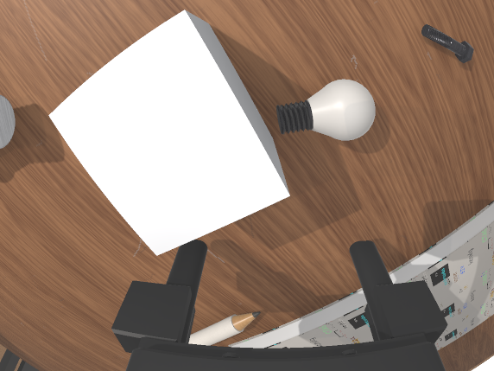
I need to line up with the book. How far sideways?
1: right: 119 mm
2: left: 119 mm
1
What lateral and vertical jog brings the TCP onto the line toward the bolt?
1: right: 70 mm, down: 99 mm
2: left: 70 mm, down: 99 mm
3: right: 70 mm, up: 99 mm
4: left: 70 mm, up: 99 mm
3
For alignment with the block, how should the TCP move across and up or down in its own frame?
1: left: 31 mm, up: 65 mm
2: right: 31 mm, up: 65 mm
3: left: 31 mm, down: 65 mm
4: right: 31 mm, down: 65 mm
1
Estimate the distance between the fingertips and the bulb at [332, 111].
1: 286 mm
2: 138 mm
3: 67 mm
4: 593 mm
3
